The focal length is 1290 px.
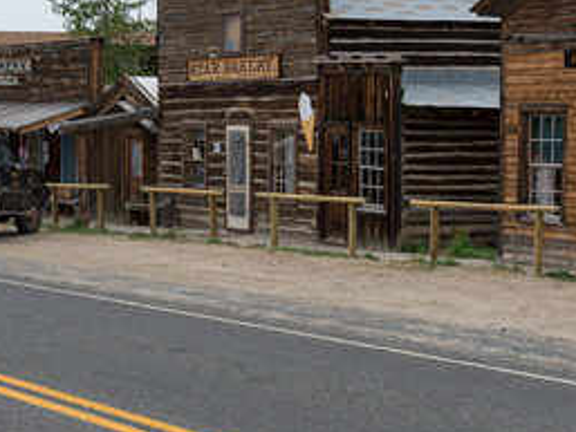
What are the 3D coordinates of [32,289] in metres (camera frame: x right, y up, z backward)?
(-3.25, -0.94, -16.23)

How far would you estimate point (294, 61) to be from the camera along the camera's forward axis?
27.2m

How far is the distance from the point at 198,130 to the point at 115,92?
193 inches

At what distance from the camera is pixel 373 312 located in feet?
48.6

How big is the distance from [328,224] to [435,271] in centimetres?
707

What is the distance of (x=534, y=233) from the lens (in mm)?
20389

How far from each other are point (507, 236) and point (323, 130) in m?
5.26

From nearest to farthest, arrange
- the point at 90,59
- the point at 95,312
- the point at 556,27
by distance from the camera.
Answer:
the point at 95,312
the point at 556,27
the point at 90,59

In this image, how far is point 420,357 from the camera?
11476 millimetres

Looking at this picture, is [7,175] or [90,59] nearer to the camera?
[7,175]

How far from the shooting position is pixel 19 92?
127 feet

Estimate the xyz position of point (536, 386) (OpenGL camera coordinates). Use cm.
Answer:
(190, -130, -1016)

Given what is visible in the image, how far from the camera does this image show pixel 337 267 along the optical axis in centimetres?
2047

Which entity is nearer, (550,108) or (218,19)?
(550,108)

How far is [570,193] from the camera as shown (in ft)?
69.6

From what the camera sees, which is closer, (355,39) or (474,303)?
(474,303)

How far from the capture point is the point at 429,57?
27308mm

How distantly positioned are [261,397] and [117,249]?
1468 cm

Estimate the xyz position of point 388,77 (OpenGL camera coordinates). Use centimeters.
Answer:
(191, 264, -2463)

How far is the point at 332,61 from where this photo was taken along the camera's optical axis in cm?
2600

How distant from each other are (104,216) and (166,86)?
11.5 feet

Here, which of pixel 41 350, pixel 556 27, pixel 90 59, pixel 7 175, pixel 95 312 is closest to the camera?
pixel 41 350

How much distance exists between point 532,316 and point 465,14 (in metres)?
14.3
